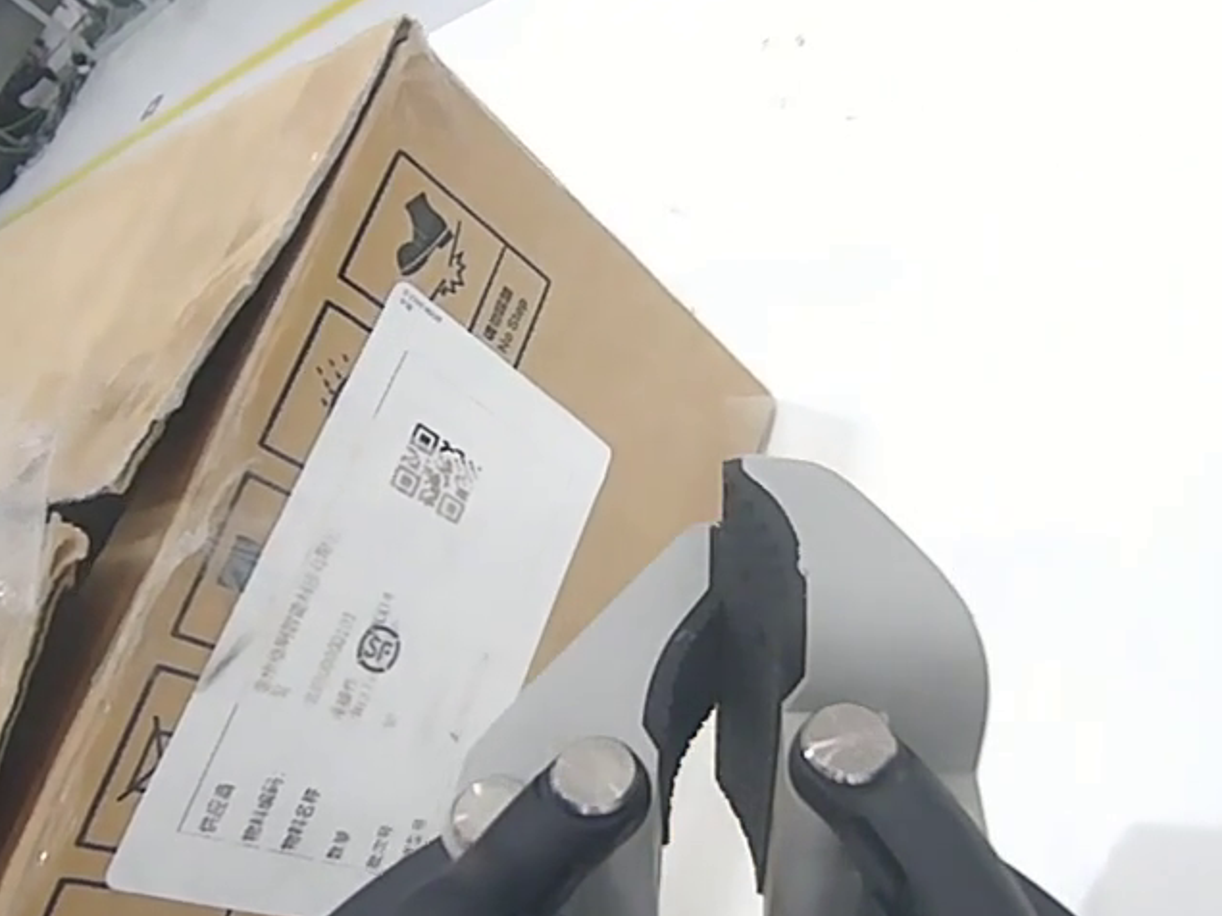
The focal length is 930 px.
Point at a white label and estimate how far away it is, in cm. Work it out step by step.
Pixel: (395, 607)
Endpoints: (245, 908), (514, 370)
Size in the image = sqrt((514 - 245)**2 + (908 - 370)**2) = 602 px
Real size ~ 12.6 cm
Depth = focal length * real size / size in the image = 930 * 12.6 / 602 = 19.5 cm
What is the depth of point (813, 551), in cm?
10.3
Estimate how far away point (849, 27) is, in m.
0.38
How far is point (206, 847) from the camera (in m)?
0.17
